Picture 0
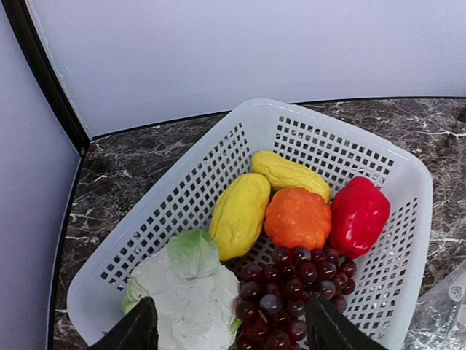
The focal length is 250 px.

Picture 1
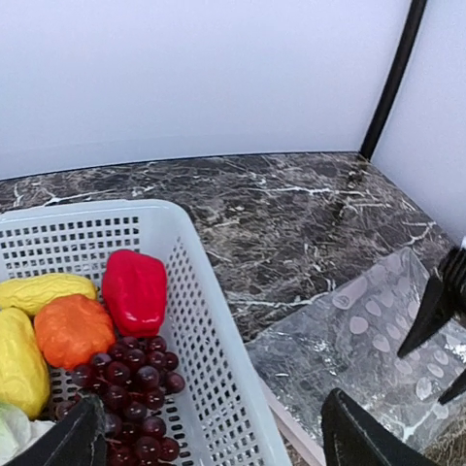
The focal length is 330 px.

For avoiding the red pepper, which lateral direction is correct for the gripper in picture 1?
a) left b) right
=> b)
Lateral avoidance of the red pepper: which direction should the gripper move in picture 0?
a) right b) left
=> b)
